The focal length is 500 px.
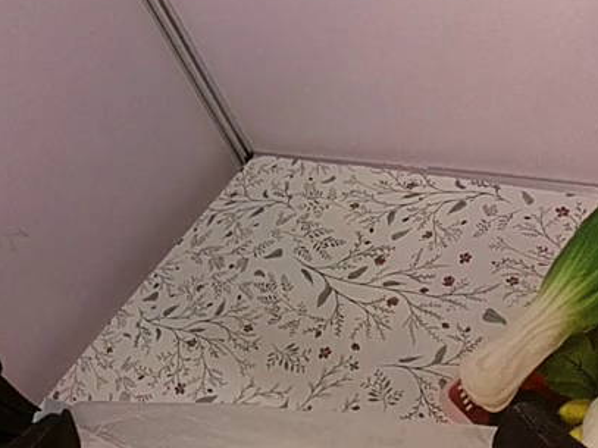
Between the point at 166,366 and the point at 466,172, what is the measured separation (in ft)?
1.74

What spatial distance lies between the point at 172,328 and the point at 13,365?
0.29 m

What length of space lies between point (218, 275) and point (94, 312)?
0.26m

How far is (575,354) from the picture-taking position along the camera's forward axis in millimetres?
394

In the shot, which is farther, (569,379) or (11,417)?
(569,379)

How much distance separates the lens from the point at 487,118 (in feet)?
2.11

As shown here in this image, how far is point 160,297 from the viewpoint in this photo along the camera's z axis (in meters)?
0.80

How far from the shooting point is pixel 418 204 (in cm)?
71.8

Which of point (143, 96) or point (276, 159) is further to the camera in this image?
point (276, 159)

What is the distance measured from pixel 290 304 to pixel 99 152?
0.42 m

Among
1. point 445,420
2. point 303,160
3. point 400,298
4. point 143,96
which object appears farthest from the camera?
point 303,160

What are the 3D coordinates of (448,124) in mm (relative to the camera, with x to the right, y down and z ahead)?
(217, -142, 693)

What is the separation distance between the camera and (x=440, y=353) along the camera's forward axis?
1.774 ft

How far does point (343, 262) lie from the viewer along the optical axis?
2.295 ft

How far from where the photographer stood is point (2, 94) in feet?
2.14

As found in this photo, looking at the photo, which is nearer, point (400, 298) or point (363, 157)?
point (400, 298)

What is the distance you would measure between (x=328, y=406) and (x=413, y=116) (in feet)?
1.40

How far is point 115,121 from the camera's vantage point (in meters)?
0.81

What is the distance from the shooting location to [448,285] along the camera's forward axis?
0.60 m

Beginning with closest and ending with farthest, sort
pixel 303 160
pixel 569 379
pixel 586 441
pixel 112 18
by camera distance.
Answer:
1. pixel 586 441
2. pixel 569 379
3. pixel 112 18
4. pixel 303 160

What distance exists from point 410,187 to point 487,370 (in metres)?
0.41

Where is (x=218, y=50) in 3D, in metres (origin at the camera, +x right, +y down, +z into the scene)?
(-0.144, -0.309, 0.852)

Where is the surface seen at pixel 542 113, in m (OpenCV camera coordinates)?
(0.316, -0.137, 0.583)
